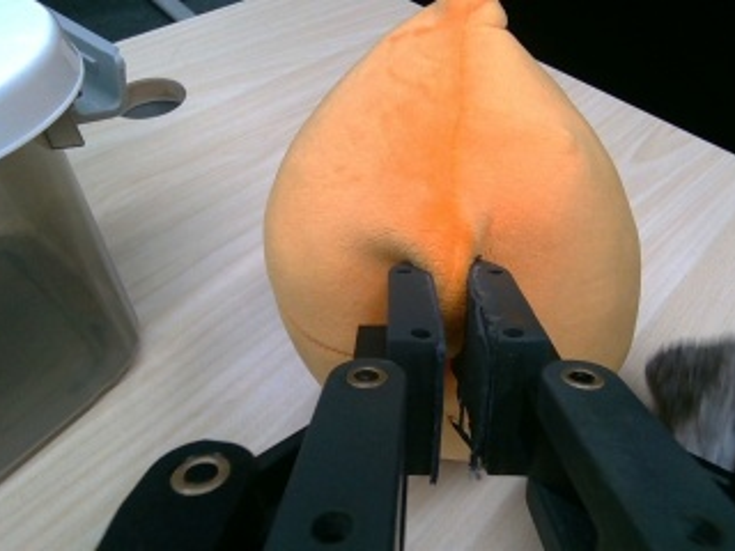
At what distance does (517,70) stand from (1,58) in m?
0.115

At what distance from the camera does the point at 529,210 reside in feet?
0.347

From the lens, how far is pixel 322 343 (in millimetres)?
119

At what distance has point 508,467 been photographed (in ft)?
0.263

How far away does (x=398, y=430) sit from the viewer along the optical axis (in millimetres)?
60

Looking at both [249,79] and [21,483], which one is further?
[249,79]

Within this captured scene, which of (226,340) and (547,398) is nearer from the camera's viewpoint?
(547,398)

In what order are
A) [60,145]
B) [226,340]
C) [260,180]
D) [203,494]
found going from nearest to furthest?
[203,494] → [60,145] → [226,340] → [260,180]

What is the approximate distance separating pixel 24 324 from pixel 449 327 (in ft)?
0.443

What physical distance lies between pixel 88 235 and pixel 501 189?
132mm

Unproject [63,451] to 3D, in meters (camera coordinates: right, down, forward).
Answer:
(-0.115, 0.067, 0.196)

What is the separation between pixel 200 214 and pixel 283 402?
0.122 meters

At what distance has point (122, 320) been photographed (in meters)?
0.199

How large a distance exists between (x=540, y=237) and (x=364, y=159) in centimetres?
4.2

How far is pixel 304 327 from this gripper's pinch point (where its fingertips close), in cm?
3.4

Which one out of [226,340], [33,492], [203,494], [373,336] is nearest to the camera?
[203,494]

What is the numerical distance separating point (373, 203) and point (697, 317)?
21.2 centimetres

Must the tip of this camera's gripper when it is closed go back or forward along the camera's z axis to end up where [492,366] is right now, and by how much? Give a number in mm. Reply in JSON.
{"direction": "back", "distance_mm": 35}

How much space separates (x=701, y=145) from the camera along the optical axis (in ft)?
1.065

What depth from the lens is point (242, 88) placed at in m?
0.355

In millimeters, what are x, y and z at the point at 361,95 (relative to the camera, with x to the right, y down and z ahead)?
(-1, -42, 115)

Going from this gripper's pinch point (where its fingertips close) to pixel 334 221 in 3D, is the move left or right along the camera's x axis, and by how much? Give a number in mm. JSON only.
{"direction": "left", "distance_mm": 25}

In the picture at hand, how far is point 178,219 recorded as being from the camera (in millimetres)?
273

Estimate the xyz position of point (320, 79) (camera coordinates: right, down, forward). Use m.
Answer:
(-0.034, -0.143, 0.365)

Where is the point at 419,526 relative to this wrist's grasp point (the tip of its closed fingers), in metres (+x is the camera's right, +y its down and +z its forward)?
(0.001, 0.085, 0.067)

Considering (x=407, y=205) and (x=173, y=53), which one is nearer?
(x=407, y=205)

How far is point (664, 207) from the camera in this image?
0.935 feet
